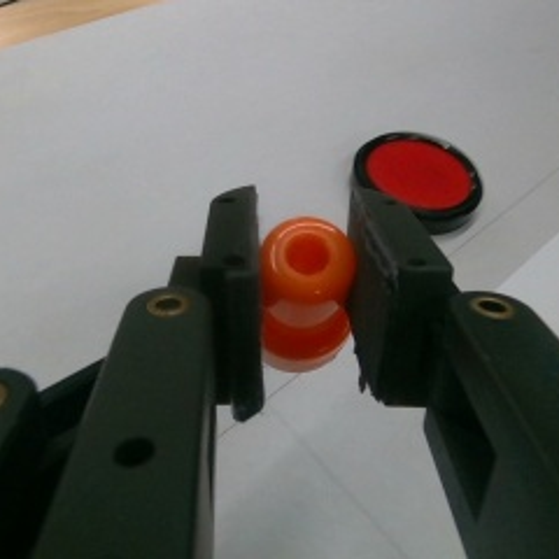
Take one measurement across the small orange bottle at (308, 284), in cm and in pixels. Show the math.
Physical size ≈ 3.4 cm
Edge pixels: (308, 217), (308, 369)
Size in the image = 369 − 217 = 152 px
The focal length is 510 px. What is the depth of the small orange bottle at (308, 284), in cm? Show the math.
Distance from the camera = focal length × physical size ÷ size in the image = 510 × 3.4 ÷ 152 = 11.4 cm
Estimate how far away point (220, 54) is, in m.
0.344
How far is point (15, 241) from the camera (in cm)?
22.9
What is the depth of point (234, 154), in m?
0.280
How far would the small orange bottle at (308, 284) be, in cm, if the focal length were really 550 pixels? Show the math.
Distance from the camera = focal length × physical size ÷ size in the image = 550 × 3.4 ÷ 152 = 12.3 cm
